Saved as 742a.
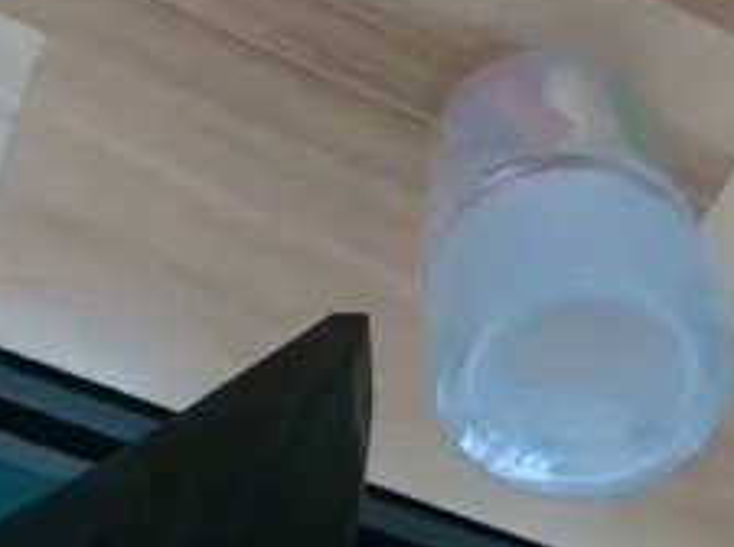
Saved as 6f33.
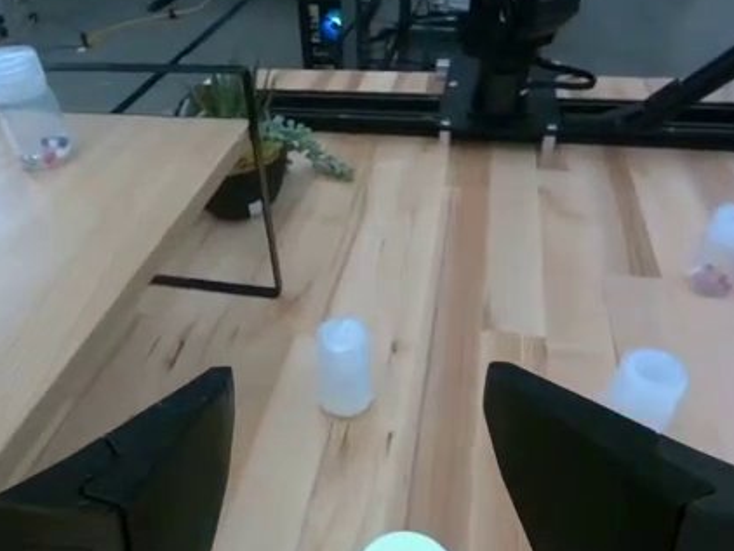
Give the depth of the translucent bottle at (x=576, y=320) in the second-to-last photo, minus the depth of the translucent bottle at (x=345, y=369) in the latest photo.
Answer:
-219 mm
